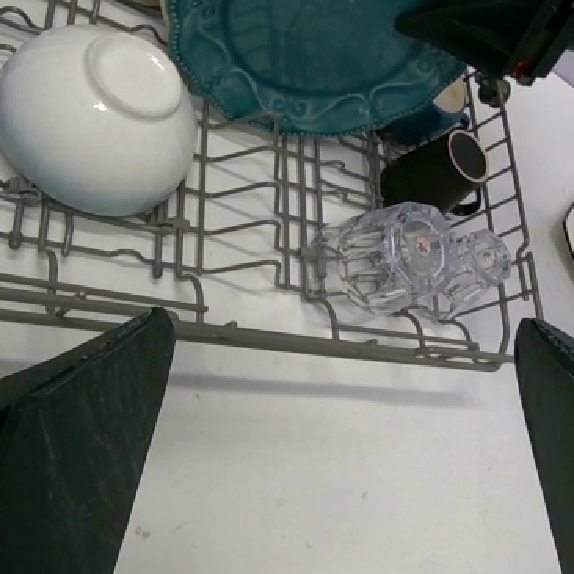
So in this frame, is the gripper off to the right or the left of the white bowl at [94, 121]? Format: JSON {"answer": "right"}
Which way along the image's horizontal axis does the white bowl at [94, 121] need to go to meet the dark mug at [439, 173]? Reply with left or right. Format: JSON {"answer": "right"}
If the robot picked up the dark mug at [439, 173] and set it down at the white bowl at [94, 121], would the object move farther from the camera or closer to the camera? Format: JSON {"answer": "closer"}
